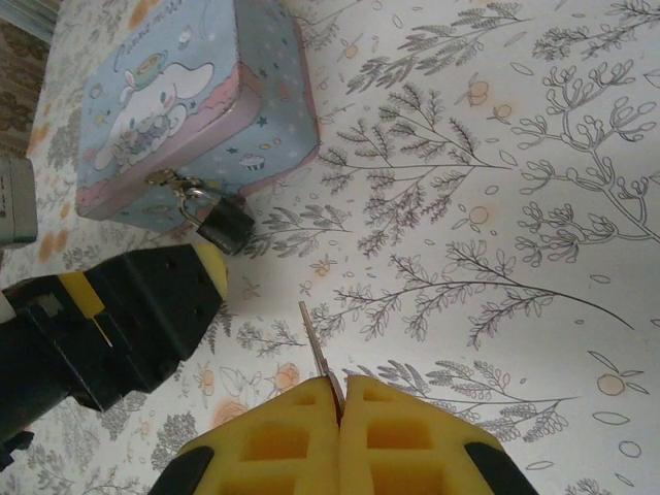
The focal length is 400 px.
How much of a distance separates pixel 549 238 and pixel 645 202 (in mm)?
38

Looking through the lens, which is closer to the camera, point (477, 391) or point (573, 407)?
point (573, 407)

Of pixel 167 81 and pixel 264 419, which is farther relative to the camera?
pixel 167 81

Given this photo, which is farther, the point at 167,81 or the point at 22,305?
the point at 167,81

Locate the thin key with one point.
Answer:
[320, 356]

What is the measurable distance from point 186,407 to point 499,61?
0.300m

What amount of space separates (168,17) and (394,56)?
154 mm

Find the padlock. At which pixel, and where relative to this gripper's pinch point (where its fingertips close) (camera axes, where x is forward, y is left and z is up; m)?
[222,225], offset (0.181, 0.077, 0.050)

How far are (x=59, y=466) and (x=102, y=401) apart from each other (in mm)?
276

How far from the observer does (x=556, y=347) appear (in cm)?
16.9

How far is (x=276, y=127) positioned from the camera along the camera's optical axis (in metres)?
0.236

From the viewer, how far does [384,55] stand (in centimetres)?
25.4

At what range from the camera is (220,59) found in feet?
0.732

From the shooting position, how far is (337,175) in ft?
0.837

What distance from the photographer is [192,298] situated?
0.205 meters

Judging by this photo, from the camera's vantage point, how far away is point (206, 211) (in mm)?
309

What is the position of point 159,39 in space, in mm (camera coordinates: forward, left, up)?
(268, 117, 140)

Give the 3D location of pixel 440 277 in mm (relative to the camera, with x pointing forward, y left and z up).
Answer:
(204, -55, -16)

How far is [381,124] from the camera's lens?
0.244 m
